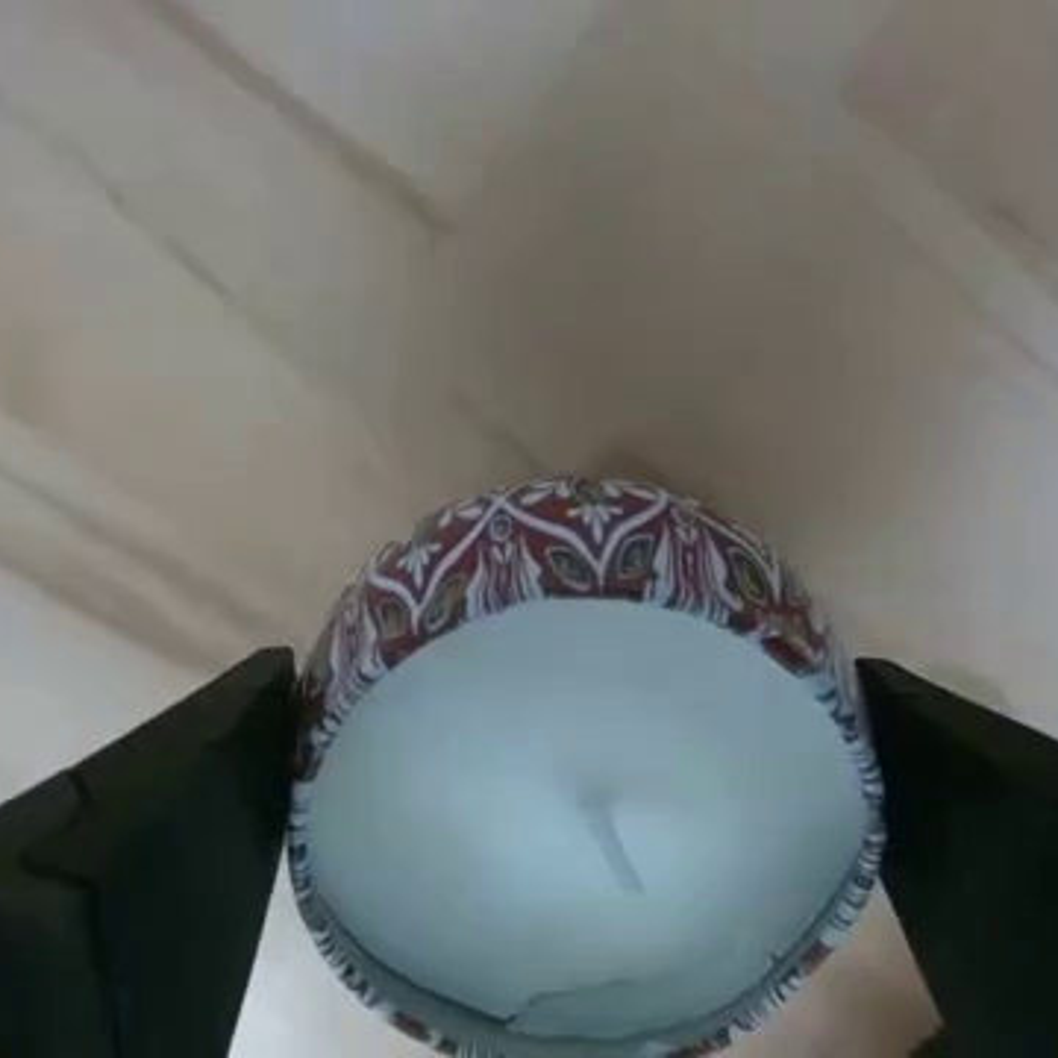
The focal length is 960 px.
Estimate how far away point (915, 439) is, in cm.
11.7
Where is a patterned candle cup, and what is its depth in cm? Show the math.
Position in the image: (583, 841)
Endpoints: (298, 768), (877, 768)
Span in the image = 877 - 298 = 579 px
True span ≈ 5.7 cm
Depth = focal length · true span / span in the image = 960 · 5.7 / 579 = 9.5 cm
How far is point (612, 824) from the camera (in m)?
0.10
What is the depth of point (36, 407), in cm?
11.8
